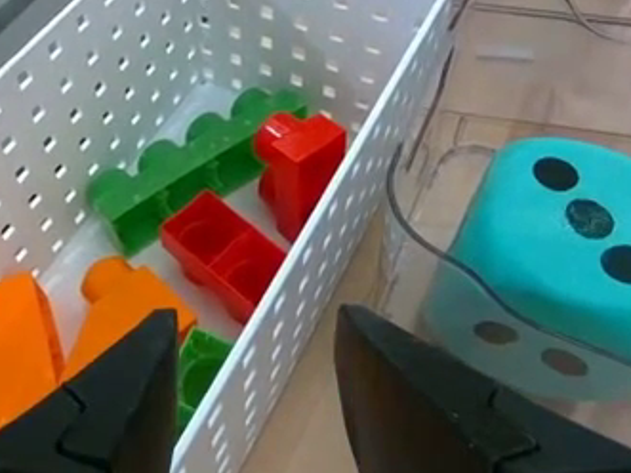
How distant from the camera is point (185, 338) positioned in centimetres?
26.3

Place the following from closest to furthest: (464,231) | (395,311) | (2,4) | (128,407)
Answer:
(128,407)
(464,231)
(395,311)
(2,4)

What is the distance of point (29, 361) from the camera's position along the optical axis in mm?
247

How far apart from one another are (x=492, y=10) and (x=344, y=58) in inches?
6.88

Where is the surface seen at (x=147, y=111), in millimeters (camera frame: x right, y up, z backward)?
(-96, 71, -340)

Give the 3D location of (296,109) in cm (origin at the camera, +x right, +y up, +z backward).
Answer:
(-1.2, 6.9, -33.9)

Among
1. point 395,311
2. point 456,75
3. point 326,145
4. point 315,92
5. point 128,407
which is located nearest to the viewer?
point 128,407

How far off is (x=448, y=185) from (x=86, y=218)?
0.204m

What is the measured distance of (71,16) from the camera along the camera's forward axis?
0.249m

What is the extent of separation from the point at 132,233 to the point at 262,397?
116mm

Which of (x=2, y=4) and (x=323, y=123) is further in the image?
(x=2, y=4)

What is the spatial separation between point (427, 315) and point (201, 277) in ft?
0.339

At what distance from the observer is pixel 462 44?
432 millimetres

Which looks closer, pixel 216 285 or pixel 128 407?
pixel 128 407

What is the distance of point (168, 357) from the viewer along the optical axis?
8.5 centimetres

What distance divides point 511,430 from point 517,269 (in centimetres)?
18.2

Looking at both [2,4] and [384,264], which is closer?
[384,264]

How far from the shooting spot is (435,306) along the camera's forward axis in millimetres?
280

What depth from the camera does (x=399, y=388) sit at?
8.1 centimetres

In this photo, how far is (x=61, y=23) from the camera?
0.245 metres

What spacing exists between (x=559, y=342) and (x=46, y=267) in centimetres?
23.7

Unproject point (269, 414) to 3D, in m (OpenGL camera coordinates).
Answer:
(-0.022, -0.081, -0.284)

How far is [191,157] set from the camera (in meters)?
0.318
